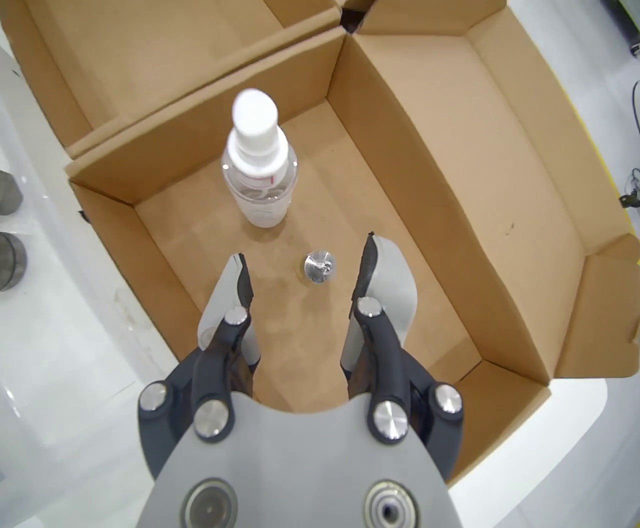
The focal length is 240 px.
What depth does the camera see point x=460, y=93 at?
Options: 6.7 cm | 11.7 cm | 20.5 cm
20.5 cm

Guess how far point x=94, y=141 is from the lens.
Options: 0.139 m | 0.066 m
0.139 m

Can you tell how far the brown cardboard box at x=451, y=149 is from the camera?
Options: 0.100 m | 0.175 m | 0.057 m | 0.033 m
0.175 m

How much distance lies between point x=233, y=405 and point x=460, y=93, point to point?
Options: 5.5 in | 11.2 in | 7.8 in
11.2 in

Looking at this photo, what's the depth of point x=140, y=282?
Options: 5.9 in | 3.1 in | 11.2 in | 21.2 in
5.9 in

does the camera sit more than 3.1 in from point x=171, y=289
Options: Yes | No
Yes

